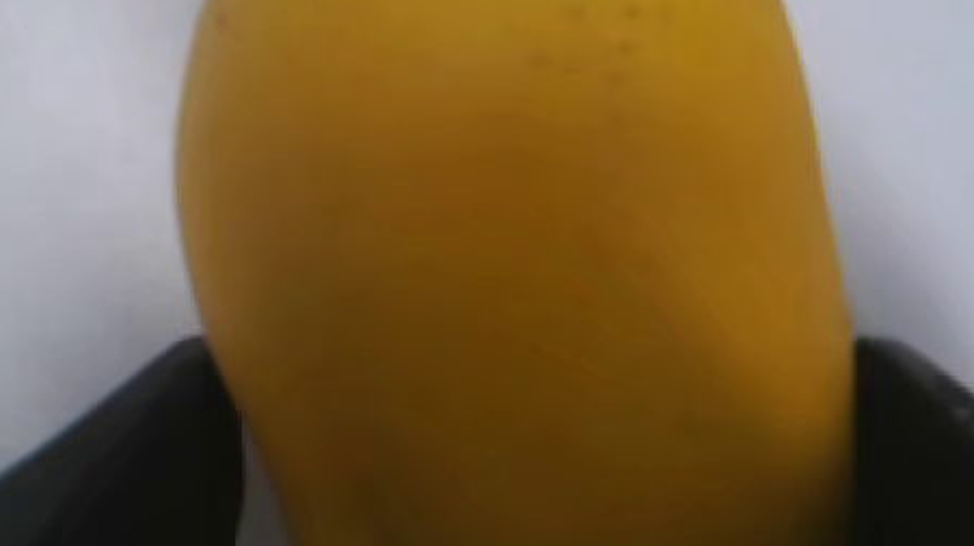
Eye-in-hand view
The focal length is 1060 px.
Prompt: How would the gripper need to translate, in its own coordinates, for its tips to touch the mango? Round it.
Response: Left by 0 cm, up by 4 cm and back by 2 cm

